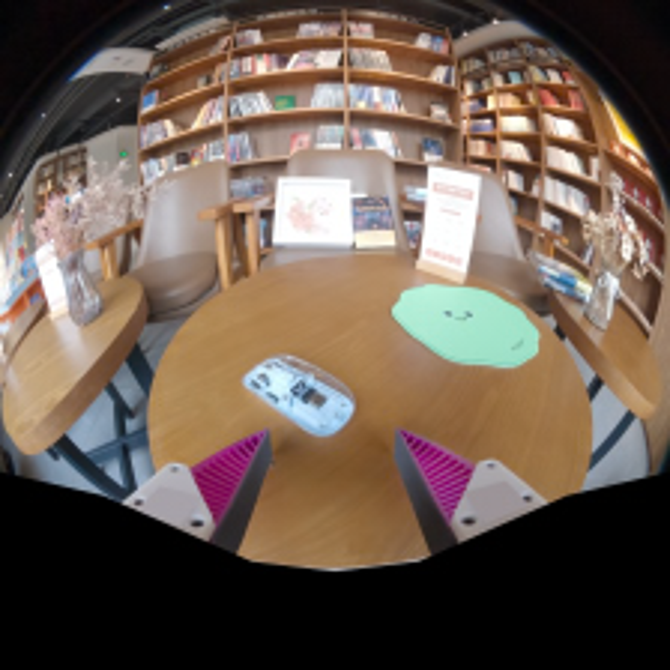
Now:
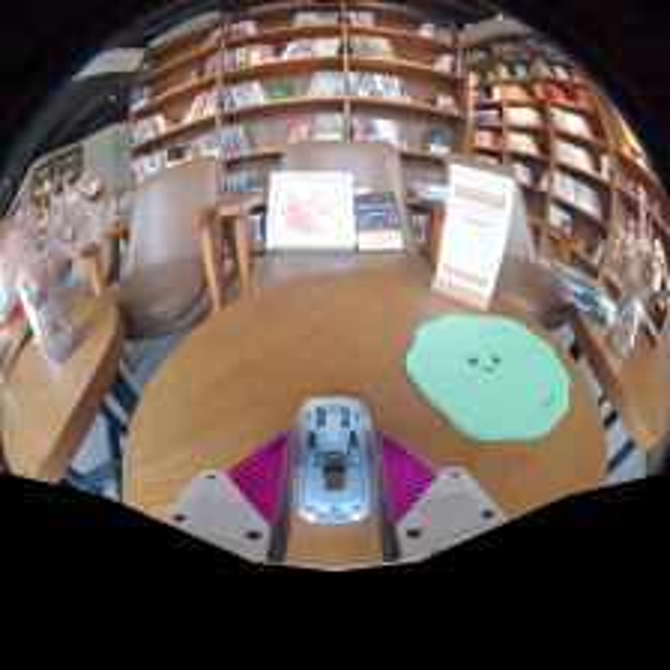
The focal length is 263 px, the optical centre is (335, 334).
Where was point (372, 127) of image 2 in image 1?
[369, 137]
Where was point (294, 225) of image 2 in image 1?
[298, 225]
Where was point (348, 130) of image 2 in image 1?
[347, 140]
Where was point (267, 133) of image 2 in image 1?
[271, 141]
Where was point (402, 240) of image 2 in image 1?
[395, 239]
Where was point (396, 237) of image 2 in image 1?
[390, 236]
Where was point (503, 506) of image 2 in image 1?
[482, 414]
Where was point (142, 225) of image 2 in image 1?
[155, 223]
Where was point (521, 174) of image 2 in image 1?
[513, 182]
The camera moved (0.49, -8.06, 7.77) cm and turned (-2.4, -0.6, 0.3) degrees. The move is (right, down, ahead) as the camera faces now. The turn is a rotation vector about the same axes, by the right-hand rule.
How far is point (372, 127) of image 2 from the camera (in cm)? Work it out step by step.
Match in image 1: (369, 137)
Lens distortion: too large to triangulate
Depth ≈ 132.5 cm
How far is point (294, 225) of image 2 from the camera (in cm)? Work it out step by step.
Match in image 1: (298, 225)
Lens distortion: too large to triangulate
Depth ≈ 83.0 cm
